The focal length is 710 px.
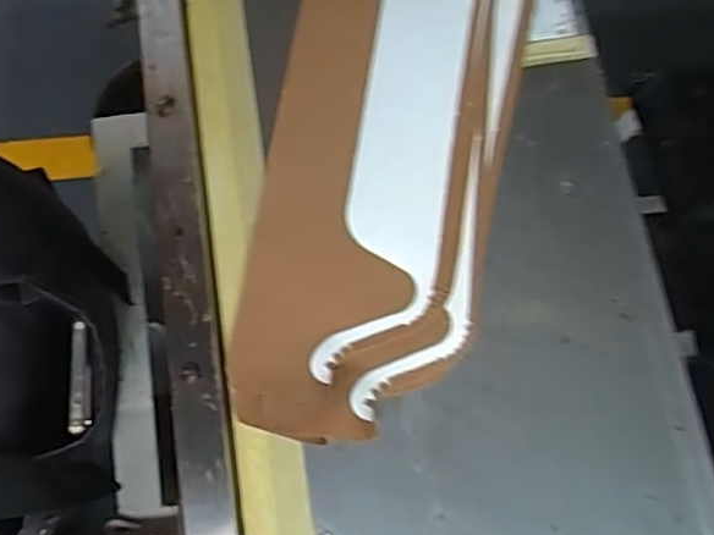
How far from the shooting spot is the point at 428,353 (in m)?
0.449

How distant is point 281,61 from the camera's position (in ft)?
1.599

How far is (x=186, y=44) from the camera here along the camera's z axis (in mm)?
483

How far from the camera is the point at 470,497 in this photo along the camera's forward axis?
1.439 ft

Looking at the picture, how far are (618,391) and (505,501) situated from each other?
0.097 meters

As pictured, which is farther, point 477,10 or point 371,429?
point 477,10

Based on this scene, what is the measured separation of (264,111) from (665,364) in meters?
0.307

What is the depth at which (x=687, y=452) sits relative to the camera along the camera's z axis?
1.494ft

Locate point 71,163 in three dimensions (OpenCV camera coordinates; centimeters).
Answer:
(-57.1, -20.9, 136.3)

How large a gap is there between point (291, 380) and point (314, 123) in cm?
17.5

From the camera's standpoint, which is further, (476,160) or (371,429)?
(476,160)

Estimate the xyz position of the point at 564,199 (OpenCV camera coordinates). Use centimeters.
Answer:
(14.0, -4.7, 49.5)

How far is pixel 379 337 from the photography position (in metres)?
0.450

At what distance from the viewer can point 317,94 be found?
485 mm

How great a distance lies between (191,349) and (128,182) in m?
0.309

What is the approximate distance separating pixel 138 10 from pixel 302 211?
20.0cm

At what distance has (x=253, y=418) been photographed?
0.428m

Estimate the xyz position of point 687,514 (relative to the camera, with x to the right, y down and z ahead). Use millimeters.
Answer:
(195, 146, 447)

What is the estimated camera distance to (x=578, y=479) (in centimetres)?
44.4

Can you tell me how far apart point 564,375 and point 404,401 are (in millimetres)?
101
